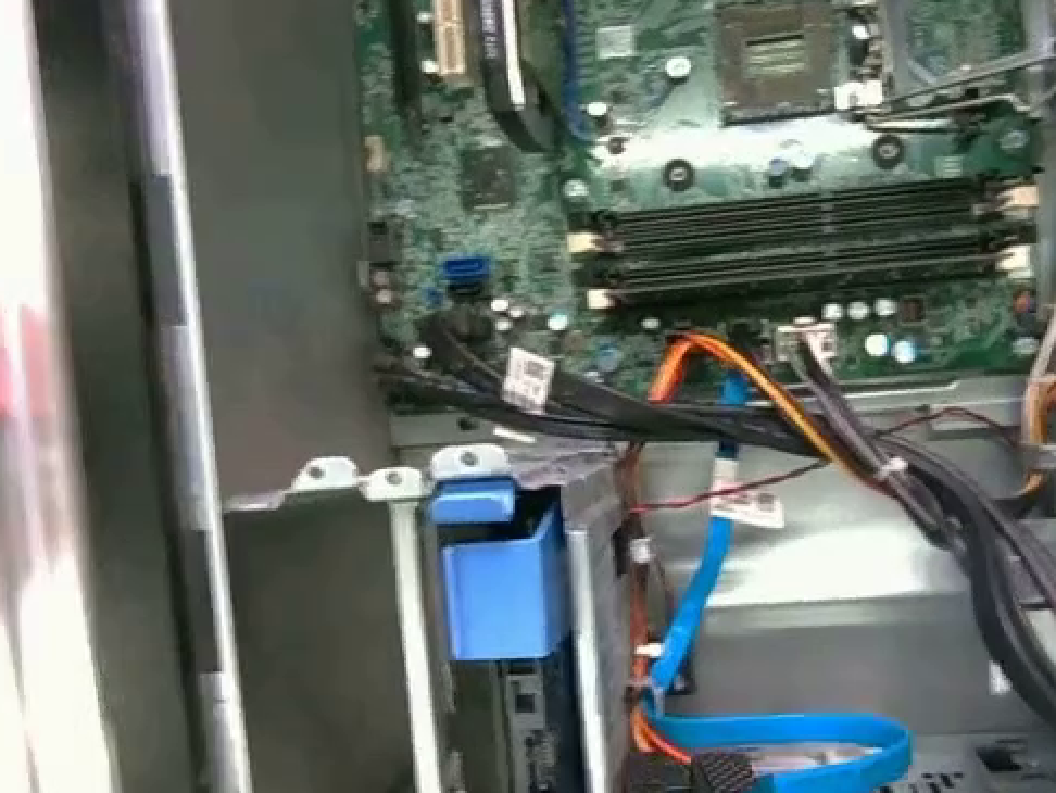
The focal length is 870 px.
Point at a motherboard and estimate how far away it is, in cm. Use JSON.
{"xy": [763, 137], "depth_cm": 31.3}
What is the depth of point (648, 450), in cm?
29.9
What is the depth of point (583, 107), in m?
0.318
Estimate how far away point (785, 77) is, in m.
0.309
